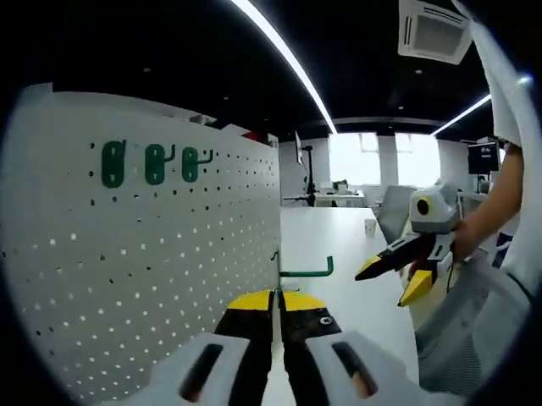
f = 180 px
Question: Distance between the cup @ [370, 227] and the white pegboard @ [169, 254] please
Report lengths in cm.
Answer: It's about 91.2cm.

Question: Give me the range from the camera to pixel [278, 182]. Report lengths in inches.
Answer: Maybe 17.5in.

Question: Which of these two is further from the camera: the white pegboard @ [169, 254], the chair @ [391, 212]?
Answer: The chair is farther.

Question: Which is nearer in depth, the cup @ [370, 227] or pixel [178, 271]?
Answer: Pixel [178, 271] is the nearer one.

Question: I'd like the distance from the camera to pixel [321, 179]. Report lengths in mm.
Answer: It's roughly 5483mm from the lens.

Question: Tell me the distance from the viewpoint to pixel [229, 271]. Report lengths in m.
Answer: It's 0.281m away.

